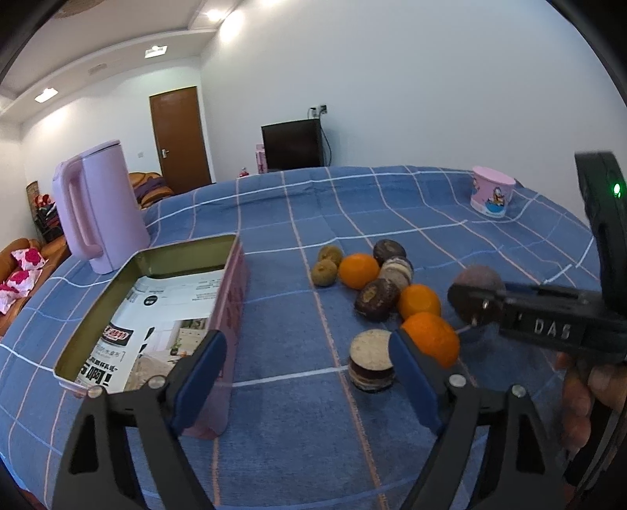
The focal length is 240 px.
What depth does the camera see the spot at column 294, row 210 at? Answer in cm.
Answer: around 40.6 centimetres
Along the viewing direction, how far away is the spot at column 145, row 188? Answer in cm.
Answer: around 267.9 centimetres
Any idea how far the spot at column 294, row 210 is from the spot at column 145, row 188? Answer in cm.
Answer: around 335.5 centimetres
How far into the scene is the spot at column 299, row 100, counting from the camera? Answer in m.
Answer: around 1.615 metres
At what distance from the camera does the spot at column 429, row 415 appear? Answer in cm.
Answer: around 6.1 centimetres
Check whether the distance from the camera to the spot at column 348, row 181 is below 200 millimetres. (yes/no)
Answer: no
